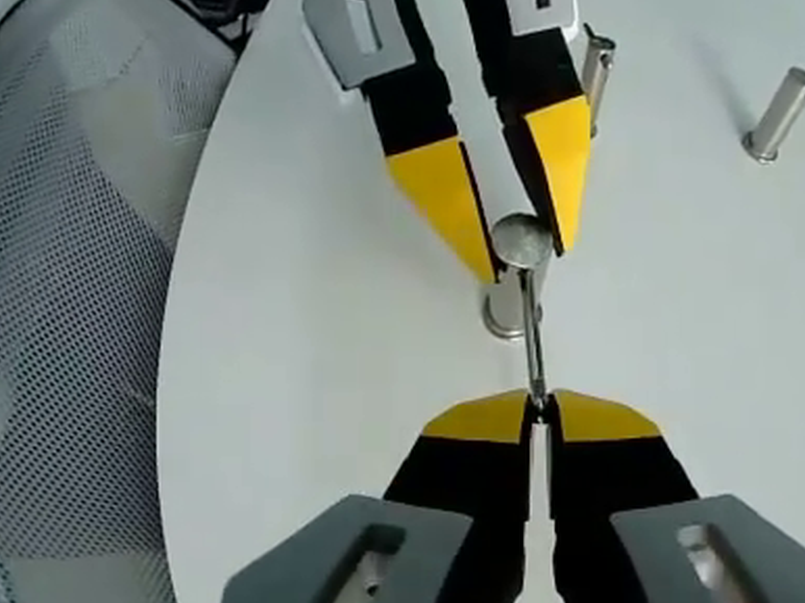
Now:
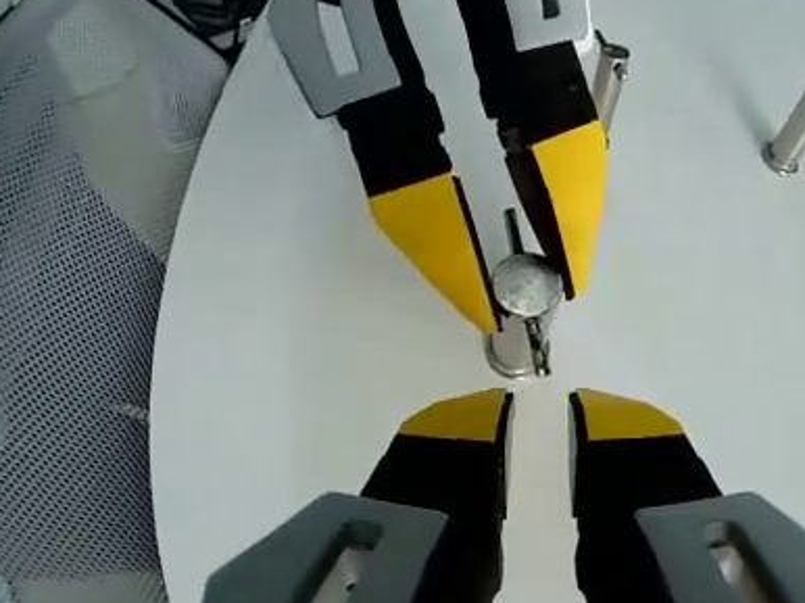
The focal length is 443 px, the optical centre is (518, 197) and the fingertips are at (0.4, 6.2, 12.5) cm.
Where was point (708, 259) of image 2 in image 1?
[688, 236]
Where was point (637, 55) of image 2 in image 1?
[620, 46]
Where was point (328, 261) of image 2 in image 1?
[338, 228]
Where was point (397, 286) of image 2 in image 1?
[404, 248]
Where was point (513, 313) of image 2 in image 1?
[509, 265]
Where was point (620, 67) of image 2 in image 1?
[606, 58]
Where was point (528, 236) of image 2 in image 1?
[522, 198]
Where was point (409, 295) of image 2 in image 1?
[415, 256]
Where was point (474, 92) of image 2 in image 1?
[476, 73]
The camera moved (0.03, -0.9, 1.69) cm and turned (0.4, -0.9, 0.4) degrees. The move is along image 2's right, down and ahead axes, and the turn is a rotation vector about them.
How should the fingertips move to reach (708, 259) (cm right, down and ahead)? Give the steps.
Same point in image 1: (688, 236)
Lens distortion: too large to triangulate
Depth by eye ~ 20.0 cm
Right of the camera ~ 9.2 cm
Down from the camera ~ 3.0 cm
From the fingertips = (right, down, depth) - fingertips = (9.2, 3.0, 20.0) - (0.4, 6.2, 12.5) = (8.8, -3.2, 7.5) cm
Would the fingertips close on that exact spot? no
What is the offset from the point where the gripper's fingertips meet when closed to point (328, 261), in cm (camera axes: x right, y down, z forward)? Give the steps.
Same point in image 1: (338, 228)
Lens distortion: too large to triangulate
Depth by eye ~ 18.9 cm
Right of the camera ~ -8.7 cm
Down from the camera ~ 2.9 cm
From the fingertips = (right, down, depth) - fingertips = (-8.7, 2.9, 18.9) - (0.4, 6.2, 12.5) = (-9.1, -3.3, 6.4) cm
Would the fingertips close on that exact spot? no
